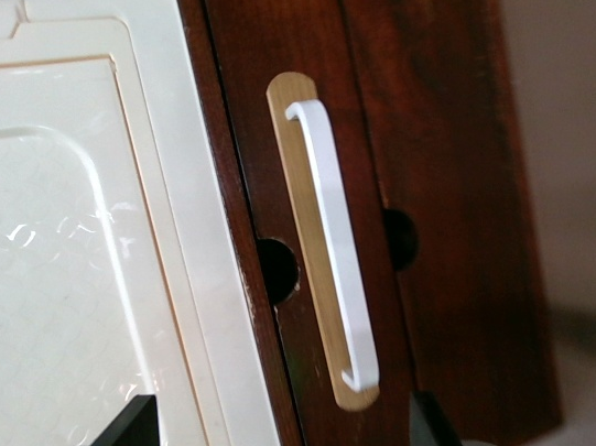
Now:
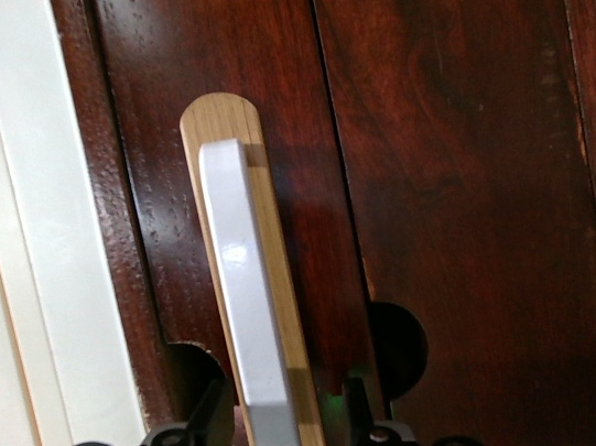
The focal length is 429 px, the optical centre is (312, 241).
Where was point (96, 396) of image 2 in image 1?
[209, 277]
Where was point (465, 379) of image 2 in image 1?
[440, 257]
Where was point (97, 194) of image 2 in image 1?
[211, 135]
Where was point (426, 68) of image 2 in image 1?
[413, 63]
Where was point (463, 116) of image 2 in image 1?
[434, 93]
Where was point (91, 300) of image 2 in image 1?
[206, 209]
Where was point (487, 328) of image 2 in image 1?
[452, 224]
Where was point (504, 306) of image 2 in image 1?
[460, 211]
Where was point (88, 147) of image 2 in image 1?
[205, 104]
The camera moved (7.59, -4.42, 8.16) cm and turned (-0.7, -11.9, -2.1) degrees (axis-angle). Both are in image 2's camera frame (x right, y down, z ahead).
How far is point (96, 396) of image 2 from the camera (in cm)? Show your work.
Same point in image 1: (209, 277)
Lens distortion: small
Corrected for the turn = (209, 277) rotated by (0.7, 11.9, 2.1) degrees = (299, 269)
Parallax in x = 299 - 96 = 203 px
Pixels from centre = 299 - 312 = -13 px
Depth = (focal length * move right - pixels from centre * move ahead) / parallax = (429 * 7.59 - (-13) * 8.16) / 203 = (3256.11 - (-106.08)) / 203 = 3362.19 / 203 = 16.6 cm
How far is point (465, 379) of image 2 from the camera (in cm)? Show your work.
Same point in image 1: (440, 257)
Lens distortion: small
Corrected for the turn = (440, 257) rotated by (0.7, 11.9, 2.1) degrees = (544, 260)
Parallax in y = 260 - 379 = -119 px
Pixels from centre = 260 - 241 = 19 px
Depth = (focal length * move down - pixels from centre * move ahead) / parallax = (429 * (-4.42) - 19 * 8.16) / (-119) = (-1896.18 - 155.04) / (-119) = -2051.22 / (-119) = 17.2 cm
